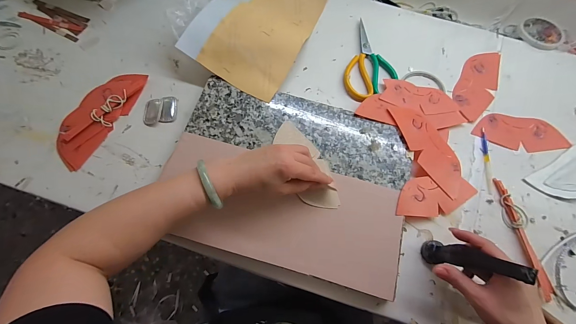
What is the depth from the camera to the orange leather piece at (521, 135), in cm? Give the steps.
Edges: (471, 131), (571, 145)
Actual size parallel to the image plane ≈ 18.8 cm
Size in pixels = sqrt((571 - 471)^2 + (145 - 131)^2) = 101 px
Focal length ≈ 260 px
Distance = focal length * actual size / size in pixels = 260 * 18.8 / 101 = 48.4 cm
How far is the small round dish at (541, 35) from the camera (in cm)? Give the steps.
Edges: (522, 22), (560, 45)
Actual size parallel to the image plane ≈ 9.6 cm
Size in pixels = sqrt((560 - 522)^2 + (45 - 22)^2) = 44 px
Distance = focal length * actual size / size in pixels = 260 * 9.6 / 44 = 56.7 cm
